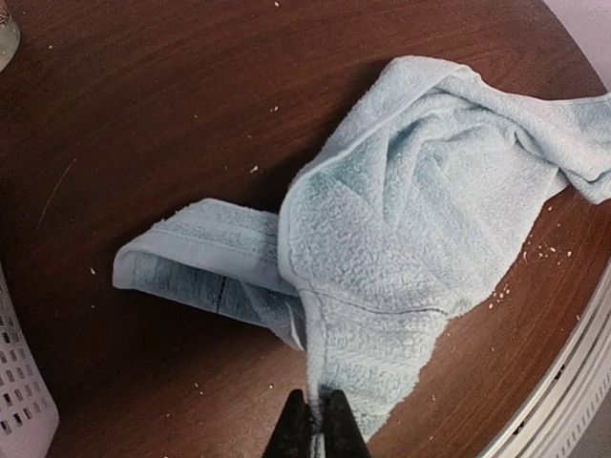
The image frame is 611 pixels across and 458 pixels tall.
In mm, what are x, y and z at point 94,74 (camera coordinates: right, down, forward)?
(-165, -123, 181)

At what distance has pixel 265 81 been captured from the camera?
21.0 centimetres

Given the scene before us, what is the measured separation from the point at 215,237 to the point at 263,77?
126 millimetres

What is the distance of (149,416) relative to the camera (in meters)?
0.16

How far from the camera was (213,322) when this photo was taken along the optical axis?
178mm

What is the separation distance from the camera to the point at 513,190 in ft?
0.77

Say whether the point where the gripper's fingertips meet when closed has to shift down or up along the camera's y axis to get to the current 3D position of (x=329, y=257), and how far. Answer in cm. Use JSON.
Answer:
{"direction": "up", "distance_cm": 4.4}

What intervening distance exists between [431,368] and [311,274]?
127 mm

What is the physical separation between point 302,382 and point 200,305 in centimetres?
7.7

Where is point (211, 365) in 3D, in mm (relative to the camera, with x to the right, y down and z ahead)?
(-60, 75, 173)

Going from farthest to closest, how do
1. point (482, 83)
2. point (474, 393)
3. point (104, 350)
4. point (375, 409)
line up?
point (482, 83)
point (474, 393)
point (104, 350)
point (375, 409)

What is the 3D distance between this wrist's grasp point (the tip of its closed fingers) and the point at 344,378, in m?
0.01

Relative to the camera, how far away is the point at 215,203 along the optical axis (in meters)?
0.17

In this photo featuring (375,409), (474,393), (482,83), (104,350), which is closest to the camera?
(375,409)

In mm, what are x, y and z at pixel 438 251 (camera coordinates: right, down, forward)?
(85, 9, 207)

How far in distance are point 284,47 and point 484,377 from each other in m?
0.30

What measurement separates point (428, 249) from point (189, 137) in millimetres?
174

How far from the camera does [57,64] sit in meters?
0.17

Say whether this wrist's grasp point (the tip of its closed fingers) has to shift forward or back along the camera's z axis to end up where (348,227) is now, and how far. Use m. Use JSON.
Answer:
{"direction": "forward", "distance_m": 0.068}

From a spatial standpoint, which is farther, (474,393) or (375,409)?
(474,393)

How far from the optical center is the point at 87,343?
0.16m

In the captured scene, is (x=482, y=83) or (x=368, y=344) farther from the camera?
(x=482, y=83)

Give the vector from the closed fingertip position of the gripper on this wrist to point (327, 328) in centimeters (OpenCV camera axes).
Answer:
(0.4, -2.3, 1.1)

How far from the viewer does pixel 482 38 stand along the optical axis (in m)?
0.28

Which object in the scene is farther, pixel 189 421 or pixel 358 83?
pixel 358 83

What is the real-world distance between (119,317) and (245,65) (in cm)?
19.1

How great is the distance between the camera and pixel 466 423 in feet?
0.67
